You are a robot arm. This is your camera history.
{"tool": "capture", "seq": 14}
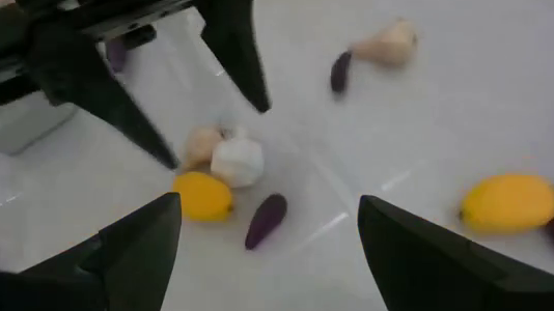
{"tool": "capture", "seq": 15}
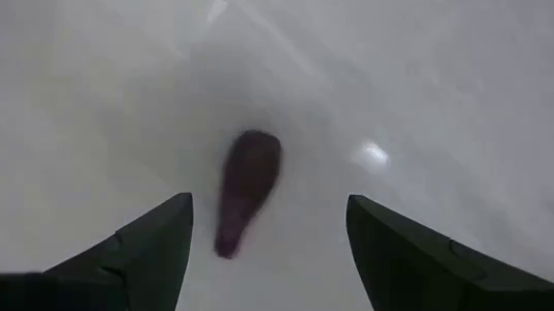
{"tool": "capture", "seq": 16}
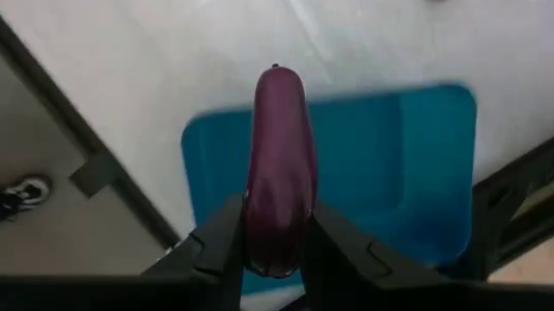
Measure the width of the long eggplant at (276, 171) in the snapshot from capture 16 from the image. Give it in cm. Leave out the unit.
1.9
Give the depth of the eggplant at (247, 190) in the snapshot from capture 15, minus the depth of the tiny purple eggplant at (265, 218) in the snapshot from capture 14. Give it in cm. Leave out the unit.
-18.4
